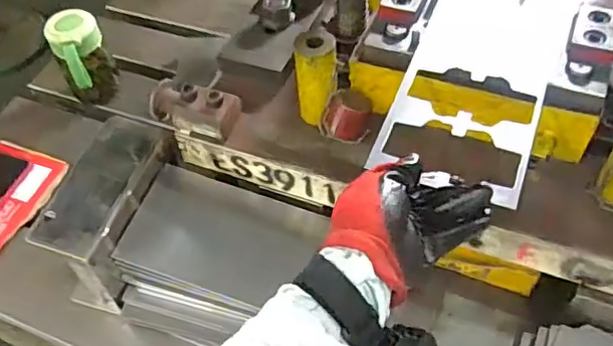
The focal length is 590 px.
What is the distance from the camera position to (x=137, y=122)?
662mm

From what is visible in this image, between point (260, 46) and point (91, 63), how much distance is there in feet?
0.972

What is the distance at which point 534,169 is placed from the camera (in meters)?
0.575

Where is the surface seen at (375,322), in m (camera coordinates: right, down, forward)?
(0.043, 0.093, 0.367)

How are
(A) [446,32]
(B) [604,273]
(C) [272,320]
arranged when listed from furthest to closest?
(A) [446,32] > (B) [604,273] > (C) [272,320]

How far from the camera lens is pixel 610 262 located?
0.514 metres

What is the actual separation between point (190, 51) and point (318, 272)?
56.3 centimetres

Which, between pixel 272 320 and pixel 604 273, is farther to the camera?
pixel 604 273

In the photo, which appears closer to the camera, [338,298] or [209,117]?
[338,298]

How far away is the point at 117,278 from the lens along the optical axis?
2.024 ft

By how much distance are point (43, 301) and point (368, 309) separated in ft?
1.888

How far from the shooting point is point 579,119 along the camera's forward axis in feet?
1.764

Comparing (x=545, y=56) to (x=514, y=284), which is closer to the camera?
(x=545, y=56)

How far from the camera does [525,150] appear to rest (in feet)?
1.553

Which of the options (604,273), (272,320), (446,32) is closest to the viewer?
(272,320)

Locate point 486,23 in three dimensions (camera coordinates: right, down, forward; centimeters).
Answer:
(17.8, -14.7, 58.0)

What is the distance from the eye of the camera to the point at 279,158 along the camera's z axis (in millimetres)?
625

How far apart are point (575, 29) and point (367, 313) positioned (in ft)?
1.193

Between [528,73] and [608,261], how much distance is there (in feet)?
0.589

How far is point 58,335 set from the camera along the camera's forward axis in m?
0.795

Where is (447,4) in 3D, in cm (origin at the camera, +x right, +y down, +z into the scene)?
(14.3, -17.1, 59.7)

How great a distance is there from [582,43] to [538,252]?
197mm

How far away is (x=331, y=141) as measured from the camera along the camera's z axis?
609 mm
